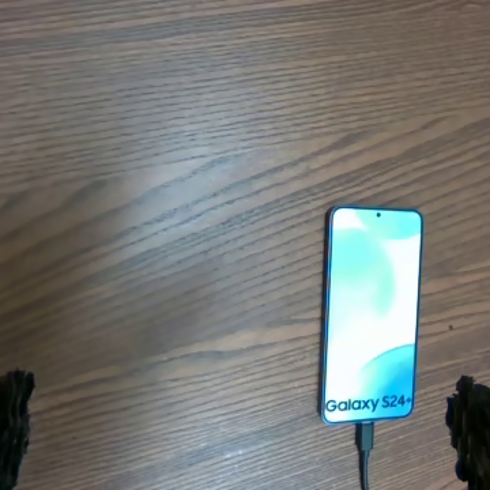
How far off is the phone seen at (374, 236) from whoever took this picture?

32.1 centimetres.

